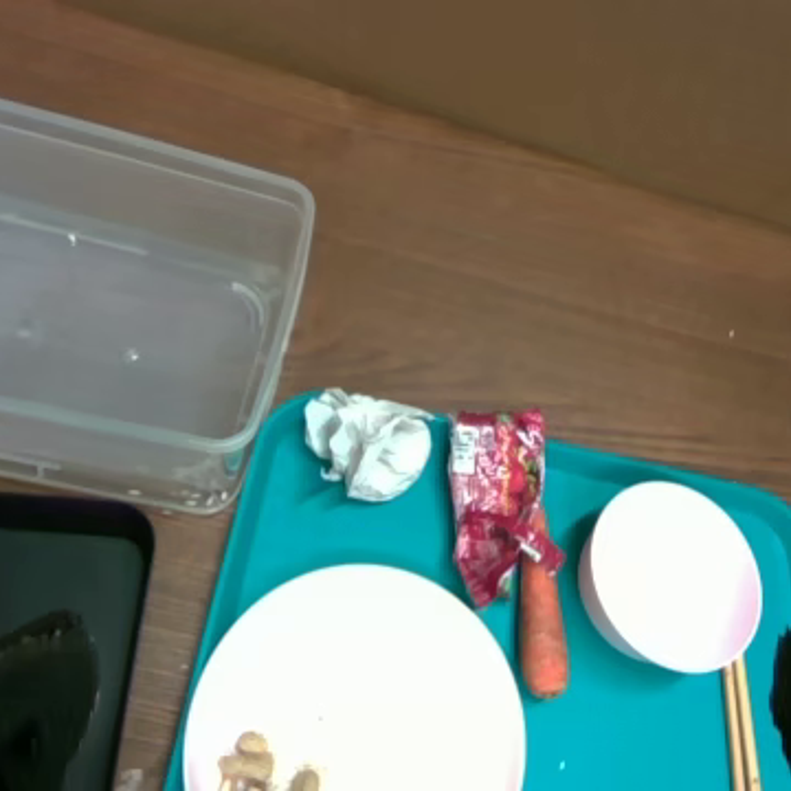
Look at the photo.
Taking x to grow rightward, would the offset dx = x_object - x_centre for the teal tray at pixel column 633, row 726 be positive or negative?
positive
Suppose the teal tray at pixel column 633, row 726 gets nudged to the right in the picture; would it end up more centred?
no
